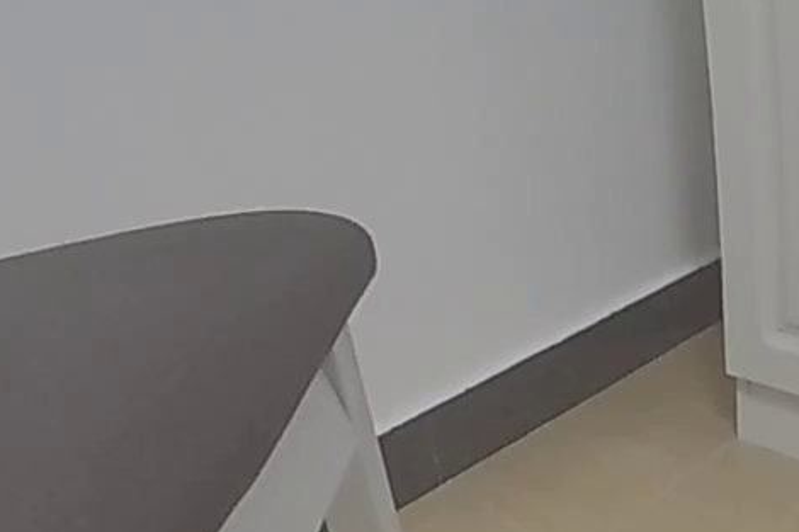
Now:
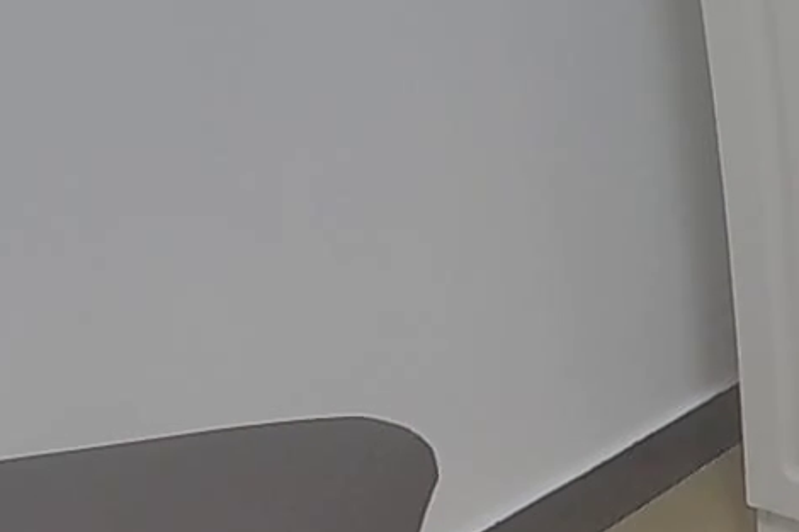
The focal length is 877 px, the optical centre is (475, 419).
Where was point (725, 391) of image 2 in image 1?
[706, 266]
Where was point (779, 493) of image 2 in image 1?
[759, 361]
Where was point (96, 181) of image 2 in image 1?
[43, 18]
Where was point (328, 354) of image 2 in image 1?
[290, 205]
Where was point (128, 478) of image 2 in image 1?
[44, 277]
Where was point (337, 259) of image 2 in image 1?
[299, 105]
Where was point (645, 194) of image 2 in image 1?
[626, 54]
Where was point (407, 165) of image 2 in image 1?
[374, 10]
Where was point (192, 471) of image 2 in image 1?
[111, 265]
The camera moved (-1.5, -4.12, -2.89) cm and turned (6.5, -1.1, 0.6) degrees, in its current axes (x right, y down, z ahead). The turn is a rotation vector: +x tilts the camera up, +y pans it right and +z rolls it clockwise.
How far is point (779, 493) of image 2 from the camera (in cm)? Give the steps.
Same point in image 1: (759, 361)
Lens distortion: too large to triangulate
Depth ≈ 88.8 cm
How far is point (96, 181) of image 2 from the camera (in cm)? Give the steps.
Same point in image 1: (43, 18)
Lens distortion: too large to triangulate
Depth ≈ 64.4 cm
